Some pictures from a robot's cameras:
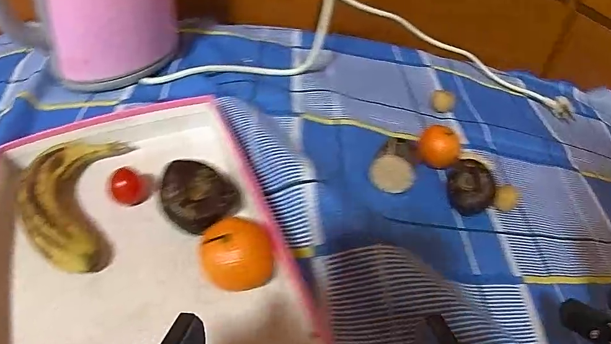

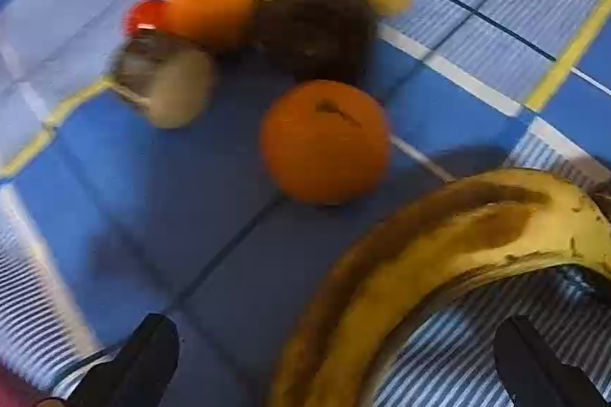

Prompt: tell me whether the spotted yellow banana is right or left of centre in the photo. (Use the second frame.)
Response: right

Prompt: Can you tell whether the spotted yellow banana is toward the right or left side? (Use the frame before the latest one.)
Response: left

